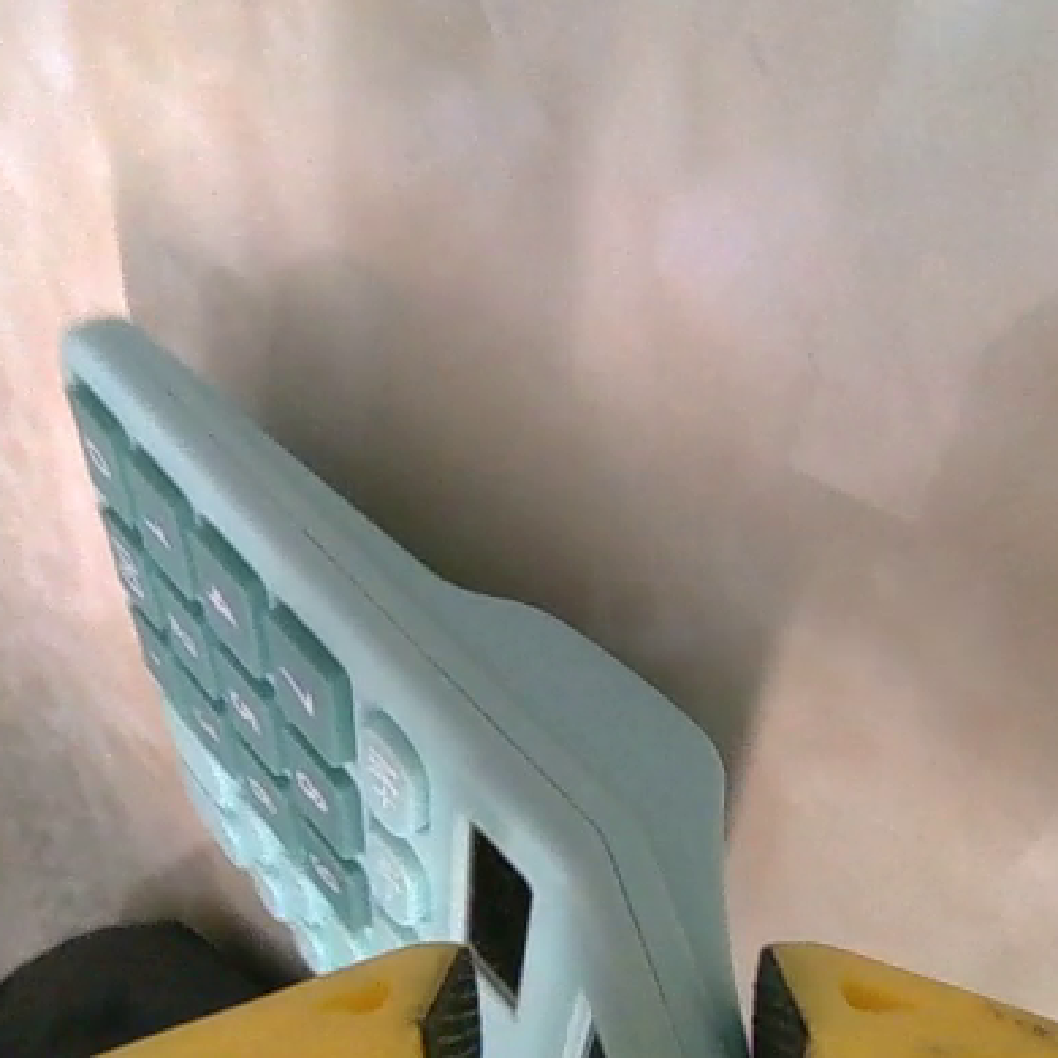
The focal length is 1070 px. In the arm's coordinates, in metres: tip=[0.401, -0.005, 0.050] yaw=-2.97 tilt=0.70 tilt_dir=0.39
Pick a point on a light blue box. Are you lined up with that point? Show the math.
Light blue box: at (421, 744)
Spot straight below the gripper: (618, 995)
Gap right in the picture ≈ -0.028 m
Gap up in the picture ≈ 0.010 m
Picture right, in the arm's axes = (cos(yaw), sin(yaw)) = (cos(-2.97), sin(-2.97)) = (-0.985, -0.171)
Picture up, in the arm's axes = (-sin(yaw), cos(yaw)) = (0.171, -0.985)
Move = gap right * picture right + gap up * picture up = -0.028 * (-0.985, -0.171) + 0.010 * (0.171, -0.985) = (0.029, -0.005) m
Goal = tip + move = (0.401, -0.005) + (0.029, -0.005) = (0.430, -0.010) m
Length of the move = sqrt(0.029^2 + (-0.005)^2) = 0.029 m
Lined up (within 0.02 m)? 0.029 >= 0.02, so no
